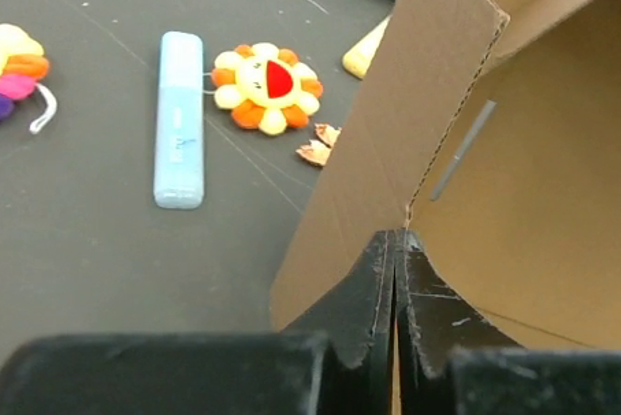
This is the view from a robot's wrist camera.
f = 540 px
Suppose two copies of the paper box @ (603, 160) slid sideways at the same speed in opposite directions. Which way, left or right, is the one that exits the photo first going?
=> right
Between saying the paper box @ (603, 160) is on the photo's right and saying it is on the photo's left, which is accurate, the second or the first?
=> the first
